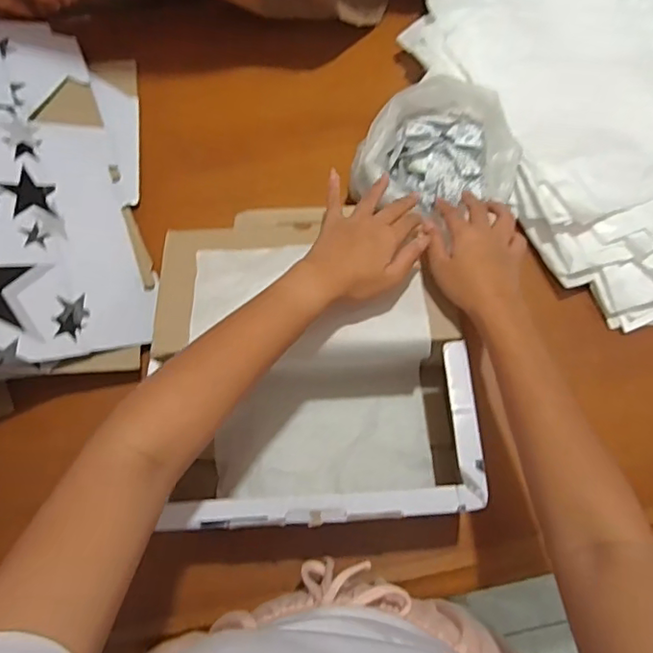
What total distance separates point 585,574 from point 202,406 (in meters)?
0.26

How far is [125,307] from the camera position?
23.32 inches

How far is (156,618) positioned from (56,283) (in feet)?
1.09

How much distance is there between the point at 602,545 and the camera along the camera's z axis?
351 millimetres

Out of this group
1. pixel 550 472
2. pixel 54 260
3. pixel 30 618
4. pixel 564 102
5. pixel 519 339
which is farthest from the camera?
pixel 564 102

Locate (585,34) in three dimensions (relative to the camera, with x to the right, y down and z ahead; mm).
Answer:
(308, -348, 676)

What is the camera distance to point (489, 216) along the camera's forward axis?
21.39 inches

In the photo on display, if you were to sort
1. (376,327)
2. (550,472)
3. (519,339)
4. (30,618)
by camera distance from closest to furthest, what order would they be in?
(30,618), (550,472), (519,339), (376,327)

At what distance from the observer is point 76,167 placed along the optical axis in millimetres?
627

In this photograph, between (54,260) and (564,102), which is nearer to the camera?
(54,260)

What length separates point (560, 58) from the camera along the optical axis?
67.3cm

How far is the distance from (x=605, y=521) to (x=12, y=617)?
0.34 metres

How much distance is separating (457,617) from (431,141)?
0.45 meters

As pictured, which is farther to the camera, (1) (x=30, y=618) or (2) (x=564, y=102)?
(2) (x=564, y=102)

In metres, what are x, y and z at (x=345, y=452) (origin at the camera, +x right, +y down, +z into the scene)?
(0.019, 0.126, 0.568)

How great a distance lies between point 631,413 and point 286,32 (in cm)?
62.9

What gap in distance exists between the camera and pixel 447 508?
463mm

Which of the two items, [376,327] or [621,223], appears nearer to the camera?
[376,327]

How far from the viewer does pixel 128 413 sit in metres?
0.35

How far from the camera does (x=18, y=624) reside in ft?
0.83

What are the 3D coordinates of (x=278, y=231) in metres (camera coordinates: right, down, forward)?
(-0.050, -0.098, 0.586)

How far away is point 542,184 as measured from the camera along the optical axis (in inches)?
24.25

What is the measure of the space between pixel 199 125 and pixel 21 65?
7.99 inches
